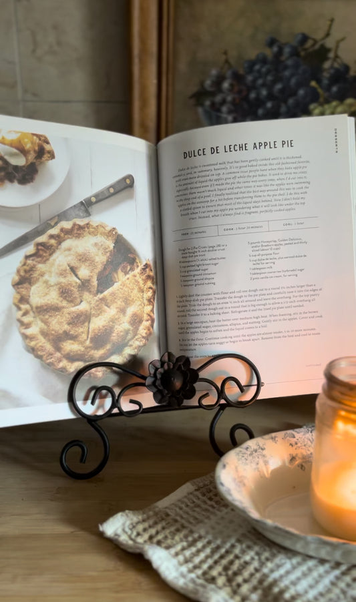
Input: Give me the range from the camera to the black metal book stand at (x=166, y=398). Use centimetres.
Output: roughly 70.7 cm
